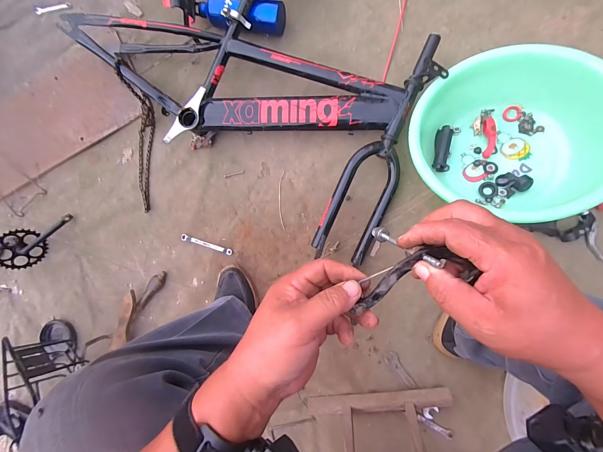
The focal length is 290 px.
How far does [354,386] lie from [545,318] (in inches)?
23.72

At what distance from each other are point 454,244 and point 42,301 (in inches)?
40.26

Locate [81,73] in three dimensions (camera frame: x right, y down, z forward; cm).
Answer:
(-57.8, -40.1, 76.1)

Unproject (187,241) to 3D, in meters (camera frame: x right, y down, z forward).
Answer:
(-0.294, 0.040, 0.747)

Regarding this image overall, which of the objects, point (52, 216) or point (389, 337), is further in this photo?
point (52, 216)

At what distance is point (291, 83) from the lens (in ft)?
2.38

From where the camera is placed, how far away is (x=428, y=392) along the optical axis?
0.63m

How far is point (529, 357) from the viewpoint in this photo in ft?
0.61

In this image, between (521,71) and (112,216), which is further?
(112,216)

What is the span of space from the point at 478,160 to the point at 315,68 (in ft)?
1.37

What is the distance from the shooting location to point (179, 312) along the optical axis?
0.74 metres

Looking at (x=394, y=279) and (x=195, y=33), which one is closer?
(x=394, y=279)

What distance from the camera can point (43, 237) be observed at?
30.14 inches

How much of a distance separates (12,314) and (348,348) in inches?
36.14

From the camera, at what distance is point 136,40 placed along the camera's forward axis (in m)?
0.78

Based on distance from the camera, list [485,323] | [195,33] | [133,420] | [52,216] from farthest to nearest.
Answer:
[52,216], [195,33], [133,420], [485,323]

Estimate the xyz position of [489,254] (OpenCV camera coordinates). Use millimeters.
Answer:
(125, 19, 193)

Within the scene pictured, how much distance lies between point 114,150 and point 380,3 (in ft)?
2.55

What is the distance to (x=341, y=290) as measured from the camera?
239mm

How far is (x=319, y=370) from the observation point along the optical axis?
0.69 metres

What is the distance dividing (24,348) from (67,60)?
0.73 m

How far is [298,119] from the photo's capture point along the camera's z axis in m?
0.66

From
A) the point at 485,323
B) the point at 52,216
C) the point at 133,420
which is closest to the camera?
the point at 485,323
